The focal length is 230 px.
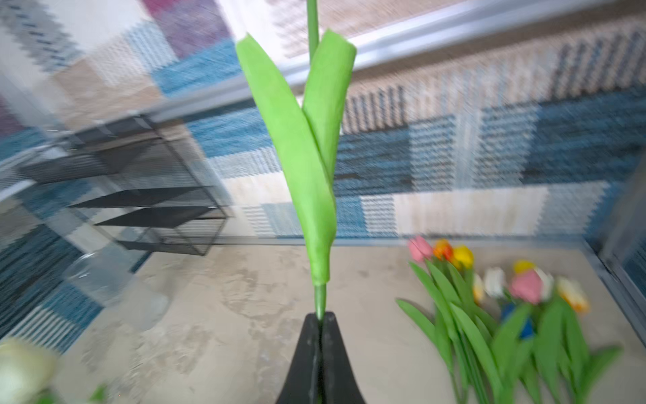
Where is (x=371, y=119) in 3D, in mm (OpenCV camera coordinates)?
(92, -131, 398)

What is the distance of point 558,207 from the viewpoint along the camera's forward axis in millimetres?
401

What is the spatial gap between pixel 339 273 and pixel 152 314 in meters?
0.46

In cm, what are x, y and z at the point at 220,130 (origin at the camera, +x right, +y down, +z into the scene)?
(-21.6, -14.1, 49.6)

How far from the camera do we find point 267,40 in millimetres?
355

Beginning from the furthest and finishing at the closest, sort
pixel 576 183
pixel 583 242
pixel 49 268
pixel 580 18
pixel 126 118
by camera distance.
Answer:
pixel 49 268
pixel 126 118
pixel 583 242
pixel 576 183
pixel 580 18

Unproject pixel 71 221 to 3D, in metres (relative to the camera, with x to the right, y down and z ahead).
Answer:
(-0.713, 0.060, 0.651)

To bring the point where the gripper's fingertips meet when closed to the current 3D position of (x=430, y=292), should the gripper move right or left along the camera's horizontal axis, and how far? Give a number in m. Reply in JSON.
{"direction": "right", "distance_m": 0.182}

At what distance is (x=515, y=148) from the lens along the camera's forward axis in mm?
365

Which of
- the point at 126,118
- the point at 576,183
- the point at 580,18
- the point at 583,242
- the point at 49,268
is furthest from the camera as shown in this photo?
the point at 49,268

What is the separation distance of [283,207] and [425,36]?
443 millimetres

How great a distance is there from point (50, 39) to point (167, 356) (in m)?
0.64

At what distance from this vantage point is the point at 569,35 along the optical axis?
27.2cm

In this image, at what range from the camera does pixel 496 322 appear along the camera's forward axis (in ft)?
1.12

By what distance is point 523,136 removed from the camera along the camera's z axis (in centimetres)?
35.1

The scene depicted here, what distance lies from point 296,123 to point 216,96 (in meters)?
0.38

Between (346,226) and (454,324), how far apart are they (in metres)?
0.29

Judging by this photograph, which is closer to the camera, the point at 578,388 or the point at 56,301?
the point at 578,388

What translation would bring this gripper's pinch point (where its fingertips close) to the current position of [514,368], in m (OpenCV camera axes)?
(0.244, 0.147, 0.188)

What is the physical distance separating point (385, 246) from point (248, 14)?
0.48m

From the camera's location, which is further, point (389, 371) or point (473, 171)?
point (473, 171)

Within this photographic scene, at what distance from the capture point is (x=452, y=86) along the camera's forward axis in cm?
33.6

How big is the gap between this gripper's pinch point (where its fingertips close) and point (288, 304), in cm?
42.5

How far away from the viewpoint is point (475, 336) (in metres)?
0.30

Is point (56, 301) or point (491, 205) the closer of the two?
point (491, 205)

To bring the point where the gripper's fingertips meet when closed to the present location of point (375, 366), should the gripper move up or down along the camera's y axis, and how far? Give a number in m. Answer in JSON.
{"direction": "down", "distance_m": 0.197}

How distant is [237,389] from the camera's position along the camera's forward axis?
0.40m
